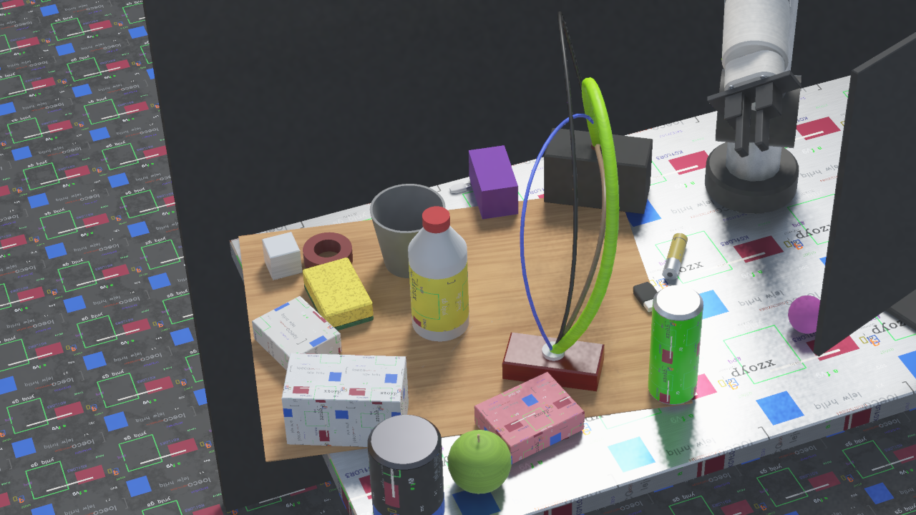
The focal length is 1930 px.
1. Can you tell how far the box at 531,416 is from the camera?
about 2.04 metres
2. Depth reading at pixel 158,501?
about 3.05 metres
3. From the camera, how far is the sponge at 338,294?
about 2.19 metres
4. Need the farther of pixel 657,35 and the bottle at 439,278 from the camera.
pixel 657,35
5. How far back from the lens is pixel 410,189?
about 2.25 metres
